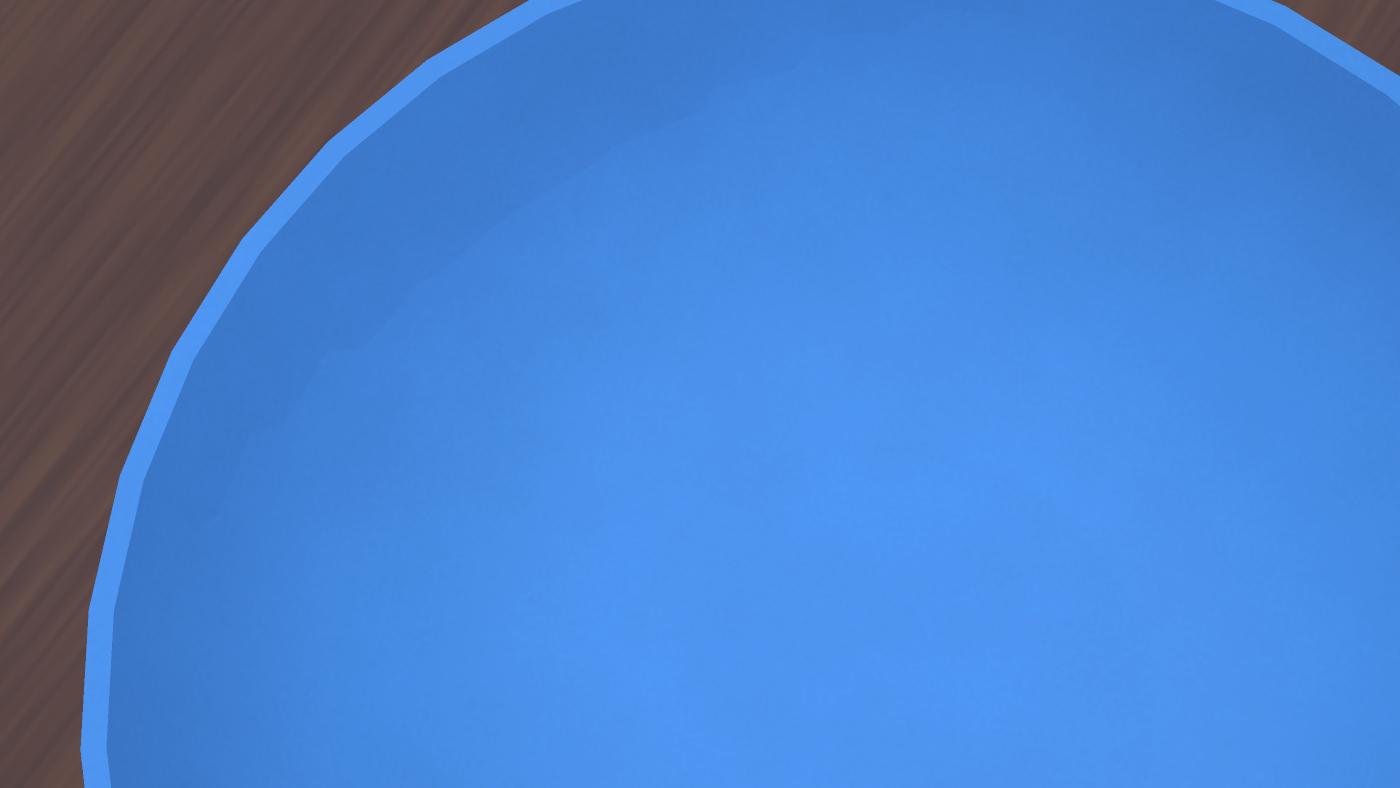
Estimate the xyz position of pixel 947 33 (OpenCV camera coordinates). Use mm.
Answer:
(33, -48, 255)

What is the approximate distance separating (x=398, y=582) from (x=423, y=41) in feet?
0.305

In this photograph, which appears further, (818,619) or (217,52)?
(217,52)

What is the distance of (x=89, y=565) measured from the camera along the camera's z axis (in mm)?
283

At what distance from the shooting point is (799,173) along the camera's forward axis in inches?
10.60

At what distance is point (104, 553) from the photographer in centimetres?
22.5

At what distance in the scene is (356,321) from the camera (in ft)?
0.827

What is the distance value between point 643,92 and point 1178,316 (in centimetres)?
8.0

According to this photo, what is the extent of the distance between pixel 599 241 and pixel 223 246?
6.6 cm

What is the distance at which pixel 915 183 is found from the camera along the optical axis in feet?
0.883

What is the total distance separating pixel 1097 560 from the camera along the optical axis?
0.882 ft

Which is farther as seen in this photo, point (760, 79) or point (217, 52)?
point (217, 52)

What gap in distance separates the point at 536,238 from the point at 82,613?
88mm

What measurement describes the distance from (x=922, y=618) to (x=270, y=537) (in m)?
0.090

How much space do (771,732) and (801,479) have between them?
3.6 cm

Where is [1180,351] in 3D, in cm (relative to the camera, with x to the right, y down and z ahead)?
(6.7, -0.6, 26.6)

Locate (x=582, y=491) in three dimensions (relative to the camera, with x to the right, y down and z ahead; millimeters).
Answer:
(-17, 14, 274)

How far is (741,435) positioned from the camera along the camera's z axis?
0.277 metres

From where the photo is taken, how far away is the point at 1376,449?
253mm

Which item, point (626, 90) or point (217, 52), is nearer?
point (626, 90)

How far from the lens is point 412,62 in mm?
304
